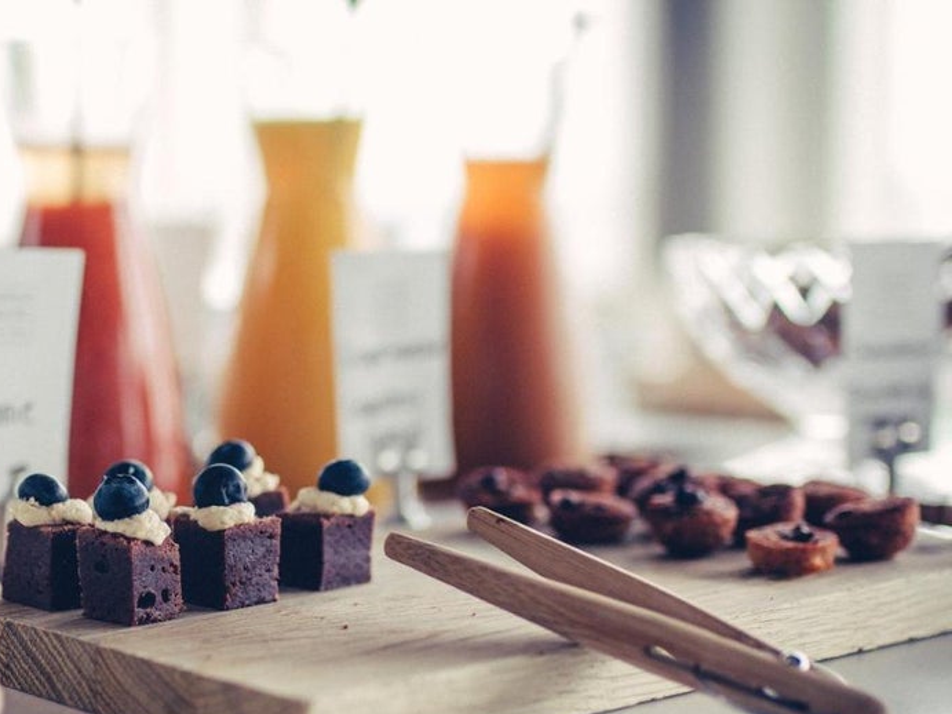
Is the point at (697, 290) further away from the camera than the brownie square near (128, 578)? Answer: yes
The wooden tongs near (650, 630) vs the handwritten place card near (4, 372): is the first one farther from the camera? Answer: no
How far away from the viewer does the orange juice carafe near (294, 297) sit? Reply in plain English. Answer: The orange juice carafe near (294, 297) lies at roughly 1.29 meters from the camera.
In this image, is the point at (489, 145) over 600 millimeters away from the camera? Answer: yes
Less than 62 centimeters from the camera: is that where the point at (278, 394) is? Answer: no
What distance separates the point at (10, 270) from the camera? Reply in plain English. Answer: From the viewpoint of this photo, the point at (10, 270) is 1.11 meters away.
